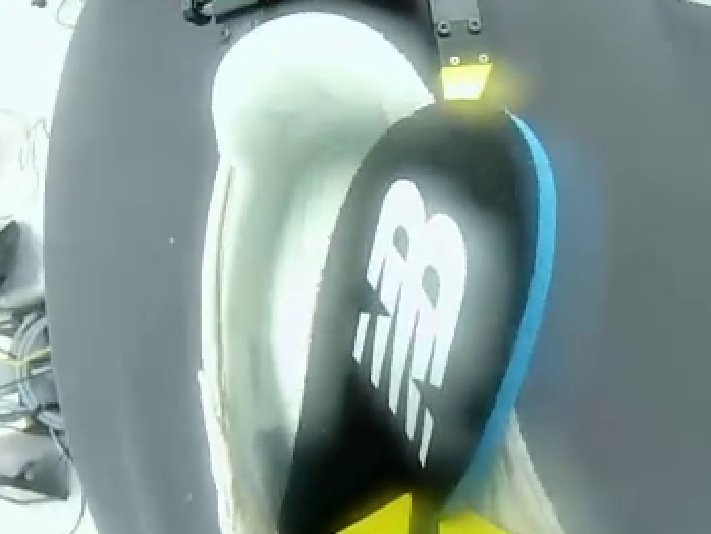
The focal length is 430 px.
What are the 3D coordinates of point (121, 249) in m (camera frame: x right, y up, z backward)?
(-0.135, 0.015, -0.222)

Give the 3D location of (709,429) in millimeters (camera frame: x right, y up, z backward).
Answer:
(177, -76, -151)

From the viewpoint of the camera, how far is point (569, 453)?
16.7 centimetres

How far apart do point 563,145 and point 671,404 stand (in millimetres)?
136

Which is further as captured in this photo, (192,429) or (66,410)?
(66,410)

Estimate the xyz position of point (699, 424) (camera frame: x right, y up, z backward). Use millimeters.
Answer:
(170, -73, -152)

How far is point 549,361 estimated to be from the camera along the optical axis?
17.2 cm

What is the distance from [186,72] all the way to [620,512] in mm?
337

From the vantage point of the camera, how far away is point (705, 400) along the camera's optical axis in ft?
0.502

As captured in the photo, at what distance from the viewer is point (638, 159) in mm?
169

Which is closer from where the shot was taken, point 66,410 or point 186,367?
point 186,367

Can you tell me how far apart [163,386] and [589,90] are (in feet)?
0.865

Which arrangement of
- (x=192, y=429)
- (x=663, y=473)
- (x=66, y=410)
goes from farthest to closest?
(x=66, y=410) > (x=192, y=429) > (x=663, y=473)

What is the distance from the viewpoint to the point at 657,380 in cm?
16.0

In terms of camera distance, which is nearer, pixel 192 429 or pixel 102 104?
pixel 192 429

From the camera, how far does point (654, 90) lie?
169 millimetres

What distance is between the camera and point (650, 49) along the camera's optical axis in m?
0.170

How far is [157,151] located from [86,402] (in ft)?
0.507

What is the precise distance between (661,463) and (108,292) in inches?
12.31

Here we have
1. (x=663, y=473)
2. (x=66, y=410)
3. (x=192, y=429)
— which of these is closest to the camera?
(x=663, y=473)

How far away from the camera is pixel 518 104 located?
0.601 feet

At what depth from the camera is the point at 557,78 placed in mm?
180

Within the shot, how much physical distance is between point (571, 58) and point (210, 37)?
197 mm
